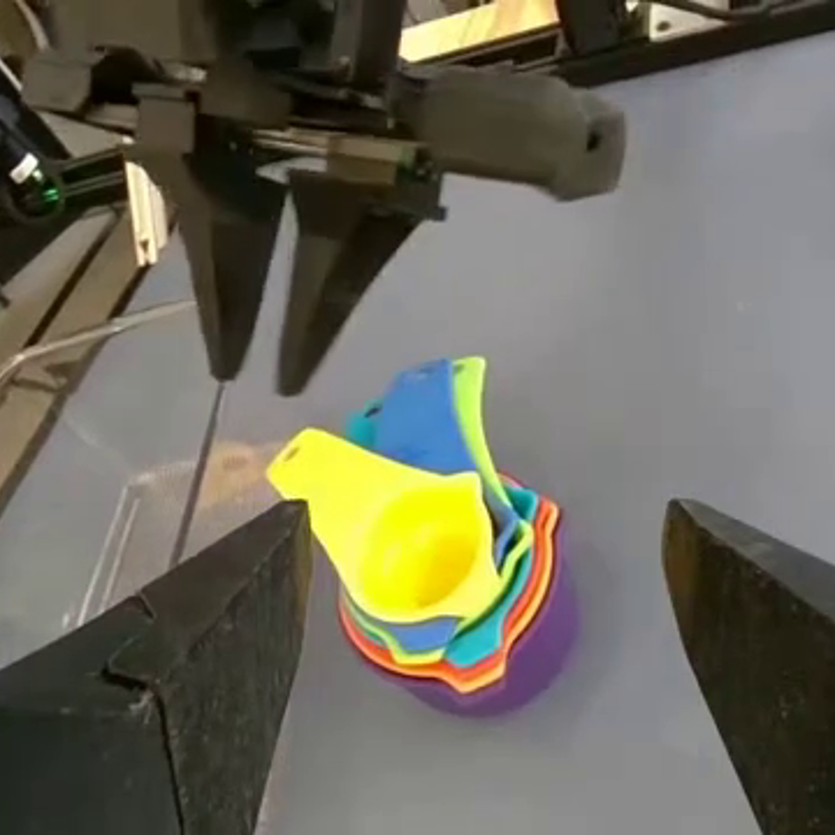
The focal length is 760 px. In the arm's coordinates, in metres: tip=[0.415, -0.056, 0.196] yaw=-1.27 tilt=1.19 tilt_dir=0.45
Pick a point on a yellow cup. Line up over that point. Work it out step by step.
Yellow cup: pixel (400, 520)
Going straight down, the gripper lands: below the picture
Offset right in the picture: about -0.063 m
Offset up in the picture: about 0.101 m
Picture right, in the arm's axes = (cos(yaw), sin(yaw)) = (cos(-1.27), sin(-1.27)) = (0.296, -0.955)
Picture up, in the arm's axes = (-sin(yaw), cos(yaw)) = (0.955, 0.296)
Move = offset right * picture right + offset up * picture up = -0.063 * (0.296, -0.955) + 0.101 * (0.955, 0.296) = (0.078, 0.090) m
Target = tip + move = (0.415, -0.056) + (0.078, 0.090) = (0.493, 0.034) m
Length of the move = sqrt(0.078^2 + 0.090^2) = 0.119 m
Already lined up (within 0.02 m)? 0.119 >= 0.02, so no
